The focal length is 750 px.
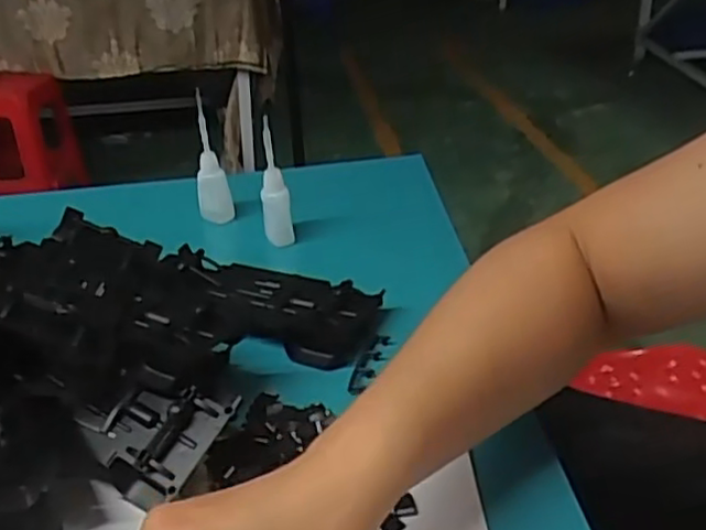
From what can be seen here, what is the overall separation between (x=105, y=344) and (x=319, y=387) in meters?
0.146

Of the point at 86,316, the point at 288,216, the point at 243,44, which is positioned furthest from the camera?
the point at 243,44

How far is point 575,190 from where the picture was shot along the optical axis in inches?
110.26

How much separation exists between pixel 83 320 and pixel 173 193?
15.69 inches

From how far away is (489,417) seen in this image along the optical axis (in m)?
0.367

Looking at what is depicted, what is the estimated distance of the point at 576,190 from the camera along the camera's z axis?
2798 mm

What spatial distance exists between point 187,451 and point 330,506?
0.428 feet

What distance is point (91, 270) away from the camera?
0.462 m

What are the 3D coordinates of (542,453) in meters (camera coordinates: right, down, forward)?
(0.097, 0.099, 0.415)

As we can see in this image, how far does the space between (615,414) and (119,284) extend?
1.574 feet

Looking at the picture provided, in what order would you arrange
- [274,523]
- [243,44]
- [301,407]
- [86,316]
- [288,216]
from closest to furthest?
[274,523]
[86,316]
[301,407]
[288,216]
[243,44]

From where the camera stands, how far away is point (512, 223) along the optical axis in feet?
8.762

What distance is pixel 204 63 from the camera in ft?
8.937

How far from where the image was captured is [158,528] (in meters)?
0.265

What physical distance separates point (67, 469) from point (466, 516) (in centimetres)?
20.5

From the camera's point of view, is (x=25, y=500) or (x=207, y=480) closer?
(x=25, y=500)

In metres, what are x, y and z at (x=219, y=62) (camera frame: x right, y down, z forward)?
(-0.482, -0.729, 2.688)

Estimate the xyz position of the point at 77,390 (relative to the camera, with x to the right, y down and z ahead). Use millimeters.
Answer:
(-161, 74, 420)

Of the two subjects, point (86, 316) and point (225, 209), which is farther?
point (225, 209)

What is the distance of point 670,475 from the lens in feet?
2.206

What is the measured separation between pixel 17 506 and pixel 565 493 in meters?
0.277

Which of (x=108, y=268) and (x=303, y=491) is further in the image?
(x=108, y=268)

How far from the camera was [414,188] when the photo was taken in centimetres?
70.3
